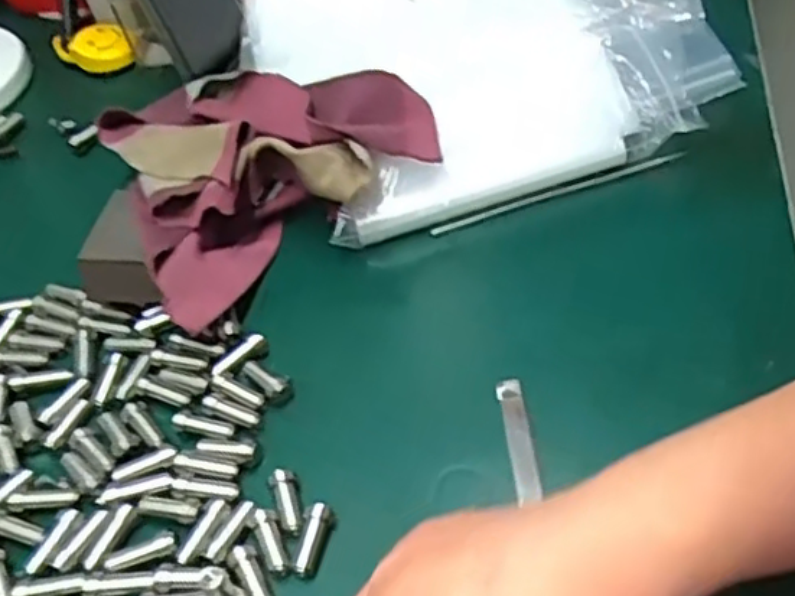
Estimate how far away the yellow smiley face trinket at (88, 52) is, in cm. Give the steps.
Endpoints: (53, 48), (133, 48)
Actual span ≈ 5.6 cm
Span in pixels = 133 − 53 = 80 px
Focal length ≈ 850 px
Depth = focal length × actual span ÷ span in pixels = 850 × 5.6 ÷ 80 = 59.5 cm
